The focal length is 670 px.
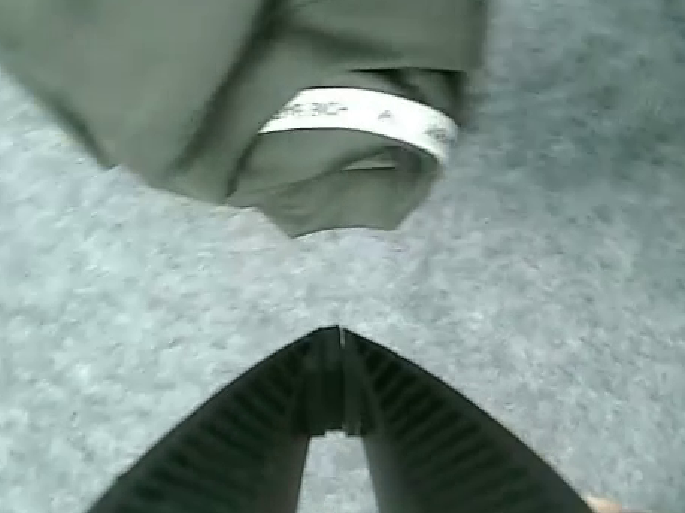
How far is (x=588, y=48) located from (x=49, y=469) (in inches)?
8.48

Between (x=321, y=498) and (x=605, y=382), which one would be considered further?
(x=321, y=498)

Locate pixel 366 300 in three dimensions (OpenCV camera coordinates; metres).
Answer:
(0.007, 0.013, 0.200)

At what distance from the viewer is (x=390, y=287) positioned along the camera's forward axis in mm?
198

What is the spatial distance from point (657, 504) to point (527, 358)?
5.8 centimetres

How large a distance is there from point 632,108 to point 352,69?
75 mm

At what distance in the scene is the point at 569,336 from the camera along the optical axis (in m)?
0.19

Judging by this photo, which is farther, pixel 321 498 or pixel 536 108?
pixel 321 498

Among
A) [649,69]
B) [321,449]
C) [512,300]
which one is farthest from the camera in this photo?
[321,449]

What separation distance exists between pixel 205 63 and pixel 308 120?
3.2cm

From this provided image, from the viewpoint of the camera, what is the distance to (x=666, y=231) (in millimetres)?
180

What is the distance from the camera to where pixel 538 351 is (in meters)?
0.19

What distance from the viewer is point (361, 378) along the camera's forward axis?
118mm

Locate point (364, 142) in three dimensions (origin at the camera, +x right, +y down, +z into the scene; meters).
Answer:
(0.006, -0.029, 0.167)

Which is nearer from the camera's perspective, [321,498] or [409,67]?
[409,67]

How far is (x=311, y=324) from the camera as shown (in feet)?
0.67

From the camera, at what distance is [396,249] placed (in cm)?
19.4

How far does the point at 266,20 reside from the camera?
0.16m

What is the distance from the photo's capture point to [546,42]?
0.562 feet

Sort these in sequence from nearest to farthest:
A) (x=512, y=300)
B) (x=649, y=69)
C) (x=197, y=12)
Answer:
(x=197, y=12)
(x=649, y=69)
(x=512, y=300)

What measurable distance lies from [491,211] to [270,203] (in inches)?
2.44

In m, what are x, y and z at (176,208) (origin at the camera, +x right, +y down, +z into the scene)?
(-0.049, -0.014, 0.203)
